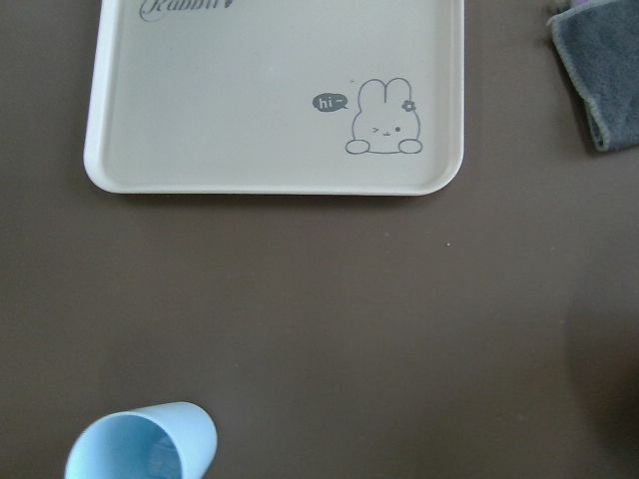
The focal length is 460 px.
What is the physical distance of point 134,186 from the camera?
38.3 cm

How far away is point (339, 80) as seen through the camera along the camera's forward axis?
376 millimetres

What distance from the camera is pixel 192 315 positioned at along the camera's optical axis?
14.33 inches

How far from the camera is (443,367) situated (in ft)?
1.103

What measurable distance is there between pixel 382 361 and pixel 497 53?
0.257 metres

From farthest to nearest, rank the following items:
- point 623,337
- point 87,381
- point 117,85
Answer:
point 117,85 > point 87,381 > point 623,337

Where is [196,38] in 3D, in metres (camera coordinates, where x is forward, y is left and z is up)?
(0.397, 0.107, 0.172)

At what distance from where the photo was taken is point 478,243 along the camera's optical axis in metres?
0.346

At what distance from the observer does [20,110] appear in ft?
1.342

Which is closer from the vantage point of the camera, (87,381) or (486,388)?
(486,388)

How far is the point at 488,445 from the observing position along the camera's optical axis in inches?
12.81

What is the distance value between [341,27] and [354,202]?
0.485 ft

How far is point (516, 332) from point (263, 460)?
20.8cm

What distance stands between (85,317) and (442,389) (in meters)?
0.286

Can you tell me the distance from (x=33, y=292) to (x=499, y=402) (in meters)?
0.377

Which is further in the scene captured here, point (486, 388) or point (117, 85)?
point (117, 85)

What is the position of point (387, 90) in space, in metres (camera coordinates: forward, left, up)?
(0.370, -0.054, 0.118)

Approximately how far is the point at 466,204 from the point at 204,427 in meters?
0.252

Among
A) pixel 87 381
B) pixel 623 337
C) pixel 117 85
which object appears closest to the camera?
pixel 623 337

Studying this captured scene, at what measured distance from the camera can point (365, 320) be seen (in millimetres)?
348

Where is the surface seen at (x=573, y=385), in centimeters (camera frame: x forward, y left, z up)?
(32.4, -17.8, -10.4)

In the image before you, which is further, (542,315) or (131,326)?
(131,326)

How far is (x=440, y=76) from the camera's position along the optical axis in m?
0.366
